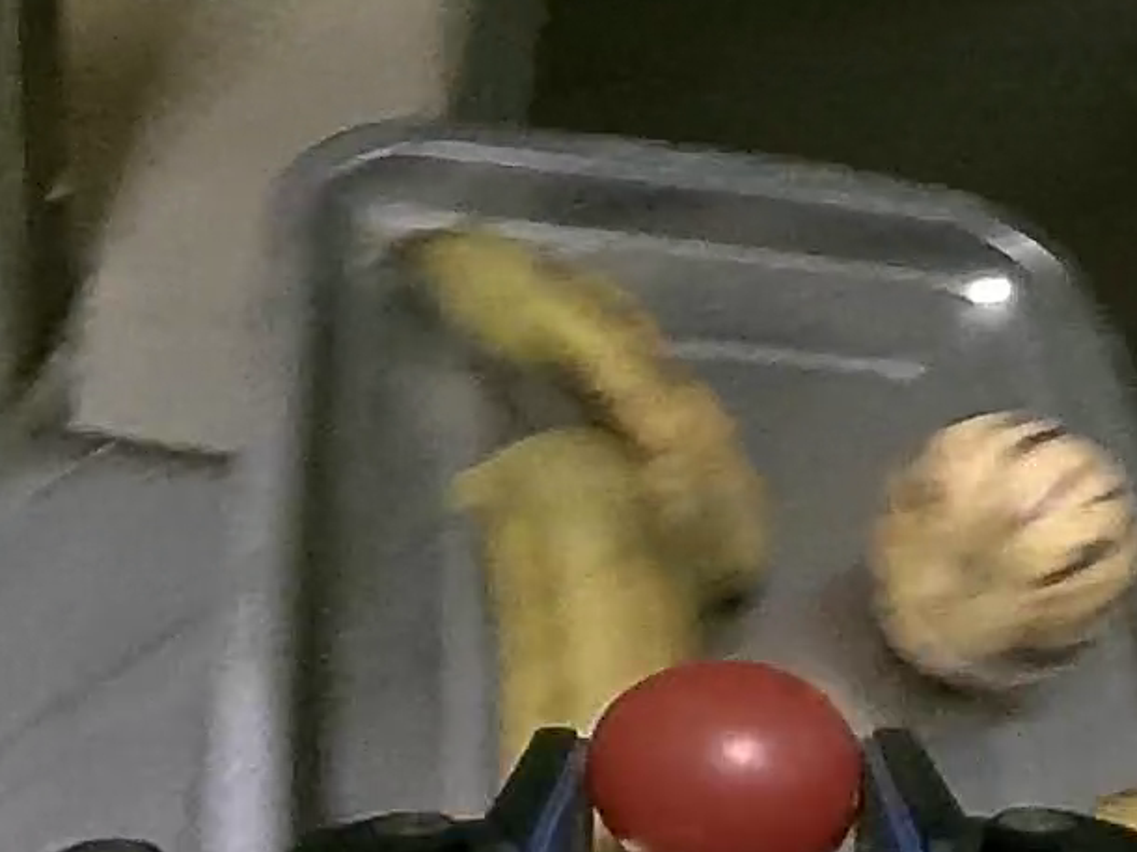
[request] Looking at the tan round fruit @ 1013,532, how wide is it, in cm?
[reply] Approximately 6cm.
